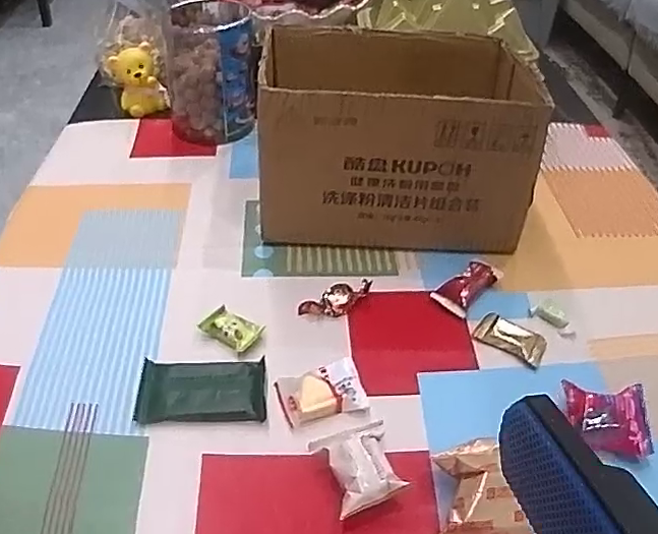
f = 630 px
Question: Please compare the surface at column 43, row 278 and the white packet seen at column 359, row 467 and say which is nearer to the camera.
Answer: white packet seen at column 359, row 467

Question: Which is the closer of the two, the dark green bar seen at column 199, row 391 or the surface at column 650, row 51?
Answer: dark green bar seen at column 199, row 391

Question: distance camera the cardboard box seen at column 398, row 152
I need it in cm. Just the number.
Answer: 48.4

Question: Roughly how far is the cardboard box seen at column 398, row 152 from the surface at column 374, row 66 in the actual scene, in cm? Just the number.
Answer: 14.3

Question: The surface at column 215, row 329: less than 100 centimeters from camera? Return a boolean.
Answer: True

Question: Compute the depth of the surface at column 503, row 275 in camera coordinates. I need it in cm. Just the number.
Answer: 52.2

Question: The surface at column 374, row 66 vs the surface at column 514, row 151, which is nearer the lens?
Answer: surface at column 514, row 151

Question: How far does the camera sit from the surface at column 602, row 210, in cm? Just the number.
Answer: 62.0

